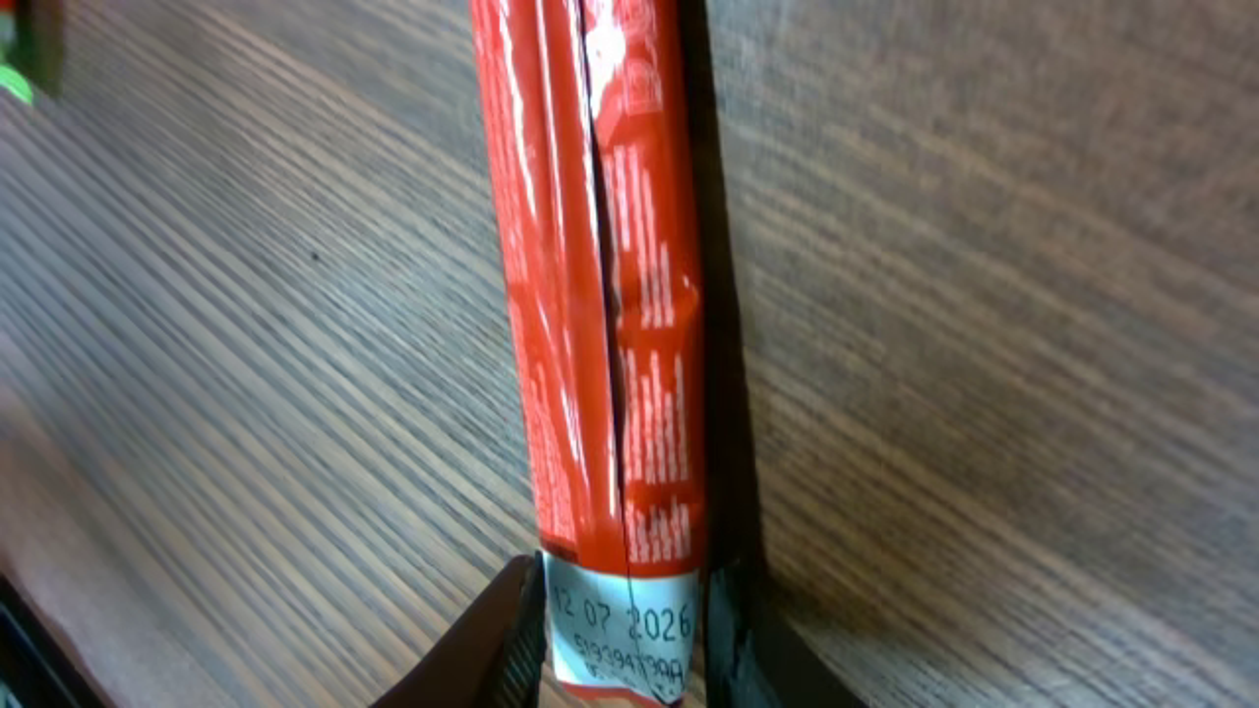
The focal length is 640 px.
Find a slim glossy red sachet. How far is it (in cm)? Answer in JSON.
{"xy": [579, 59], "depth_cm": 7.6}
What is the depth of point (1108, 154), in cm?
6.4
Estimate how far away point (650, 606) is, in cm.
8.5
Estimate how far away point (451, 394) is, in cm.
11.7
